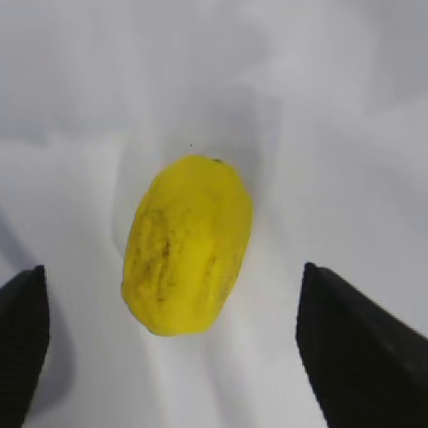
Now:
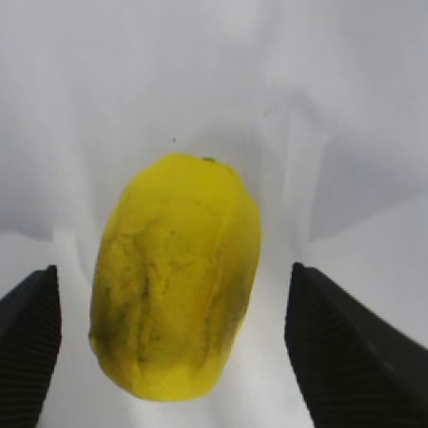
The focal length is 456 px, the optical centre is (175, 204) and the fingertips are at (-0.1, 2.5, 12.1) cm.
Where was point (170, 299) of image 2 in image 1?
[183, 256]
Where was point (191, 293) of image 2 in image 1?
[198, 253]
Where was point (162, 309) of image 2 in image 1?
[177, 263]
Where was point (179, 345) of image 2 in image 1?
[187, 290]
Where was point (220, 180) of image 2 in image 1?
[223, 176]
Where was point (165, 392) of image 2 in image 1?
[175, 325]
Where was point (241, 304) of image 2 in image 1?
[234, 267]
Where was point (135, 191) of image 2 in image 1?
[162, 180]
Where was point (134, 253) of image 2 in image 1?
[160, 223]
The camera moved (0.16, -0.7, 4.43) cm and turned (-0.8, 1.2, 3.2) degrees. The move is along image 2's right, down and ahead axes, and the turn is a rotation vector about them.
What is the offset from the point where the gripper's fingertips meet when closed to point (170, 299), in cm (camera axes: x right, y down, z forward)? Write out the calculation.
Same point in image 1: (183, 256)
Lens distortion: small
With the camera's turn undone = (183, 256) rotated by (0.8, -1.2, -3.2) degrees = (176, 249)
Disparity in y = 249 - 299 = -50 px
Pixels from centre = 249 - 204 = 45 px
Depth = (focal length * move down - pixels from centre * move ahead) / disparity = (456 * (-0.7) - 45 * 4.43) / (-50) = (-319.2 - 199.35) / (-50) = -518.55 / (-50) = 10.4 cm
Right of the camera = (x - centre x) * depth / focal length = (170 - 175) * 10.4 / 456 = -0.1 cm
Down from the camera = (y - centre y) * depth / focal length = (299 - 204) * 10.4 / 456 = 2.2 cm
From the fingertips = (right, down, depth) - fingertips = (-0.1, 2.2, 10.4) - (-0.1, 2.5, 12.1) = (0.0, -0.3, -1.7) cm
Between the fingers? maybe
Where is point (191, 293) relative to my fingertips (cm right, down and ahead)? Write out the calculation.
Same point in image 1: (198, 253)
Lens distortion: small
With the camera's turn undone = (198, 253) rotated by (0.8, -1.2, -3.2) degrees = (191, 245)
Disparity in y = 245 - 293 = -48 px
Pixels from centre = 245 - 204 = 41 px
Depth = (focal length * move down - pixels from centre * move ahead) / disparity = (456 * (-0.7) - 41 * 4.43) / (-48) = (-319.2 - 181.63) / (-48) = -500.83 / (-48) = 10.4 cm
Right of the camera = (x - centre x) * depth / focal length = (191 - 175) * 10.4 / 456 = 0.4 cm
Down from the camera = (y - centre y) * depth / focal length = (293 - 204) * 10.4 / 456 = 2.0 cm
From the fingertips = (right, down, depth) - fingertips = (0.4, 2.0, 10.4) - (-0.1, 2.5, 12.1) = (0.5, -0.5, -1.7) cm
Between the fingers? maybe
